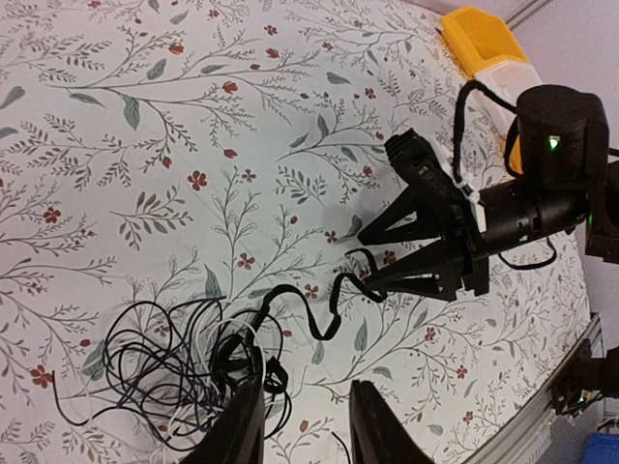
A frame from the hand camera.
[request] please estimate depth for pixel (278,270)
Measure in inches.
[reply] Estimated at 10.8 inches.
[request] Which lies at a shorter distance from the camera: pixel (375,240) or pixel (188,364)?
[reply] Pixel (188,364).
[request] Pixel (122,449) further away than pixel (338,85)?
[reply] no
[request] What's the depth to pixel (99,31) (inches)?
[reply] It's about 10.0 inches away.
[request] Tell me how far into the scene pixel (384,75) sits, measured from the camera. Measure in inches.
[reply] It's about 15.6 inches away.
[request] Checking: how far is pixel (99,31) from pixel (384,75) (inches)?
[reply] ~13.8 inches
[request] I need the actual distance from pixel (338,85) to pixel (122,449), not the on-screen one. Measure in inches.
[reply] Around 16.4 inches.
